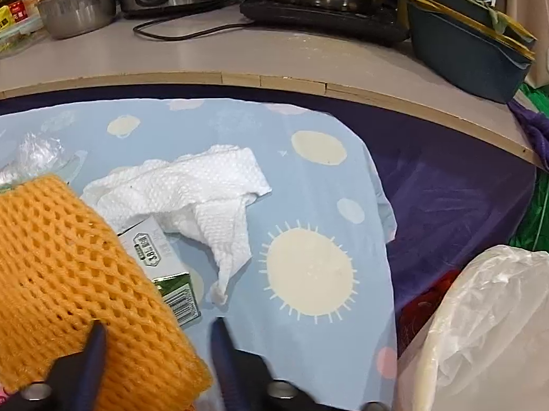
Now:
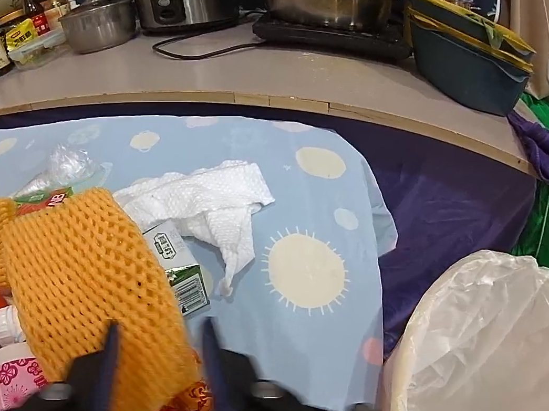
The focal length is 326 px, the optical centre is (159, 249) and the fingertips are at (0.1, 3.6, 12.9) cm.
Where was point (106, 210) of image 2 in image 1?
[71, 202]
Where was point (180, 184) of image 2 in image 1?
[163, 173]
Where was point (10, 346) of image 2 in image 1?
out of view
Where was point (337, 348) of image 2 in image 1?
[348, 361]
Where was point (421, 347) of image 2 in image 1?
[441, 356]
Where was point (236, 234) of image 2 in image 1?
[229, 231]
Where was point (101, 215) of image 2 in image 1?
[67, 208]
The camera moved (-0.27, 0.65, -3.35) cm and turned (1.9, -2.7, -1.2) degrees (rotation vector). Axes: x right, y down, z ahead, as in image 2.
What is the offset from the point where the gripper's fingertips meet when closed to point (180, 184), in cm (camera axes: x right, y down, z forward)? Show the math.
Same point in image 1: (163, 173)
Lens distortion: small
Without the rotation = (163, 173) rotated by (-1.9, 2.7, 1.2) degrees = (180, 184)
Disparity in x = 180 - 180 = 0 px, too small to triangulate
Depth by eye ~ 26.2 cm
Right of the camera = (x - centre x) * depth / focal length = (180 - 159) * 26.2 / 326 = 1.7 cm
Down from the camera = (y - centre y) * depth / focal length = (184 - 249) * 26.2 / 326 = -5.2 cm
From the fingertips = (right, down, depth) - fingertips = (1.7, -5.2, 26.2) - (0.1, 3.6, 12.9) = (1.6, -8.8, 13.3) cm
Between the fingers? no
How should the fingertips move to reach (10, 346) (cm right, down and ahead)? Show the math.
Same point in image 1: out of view, so can't triangulate
Depth by eye ~ 16.3 cm
Right of the camera ~ -8.4 cm
Down from the camera ~ 5.4 cm
From the fingertips = (right, down, depth) - fingertips = (-8.4, 5.4, 16.3) - (0.1, 3.6, 12.9) = (-8.5, 1.8, 3.4) cm
Between the fingers? no
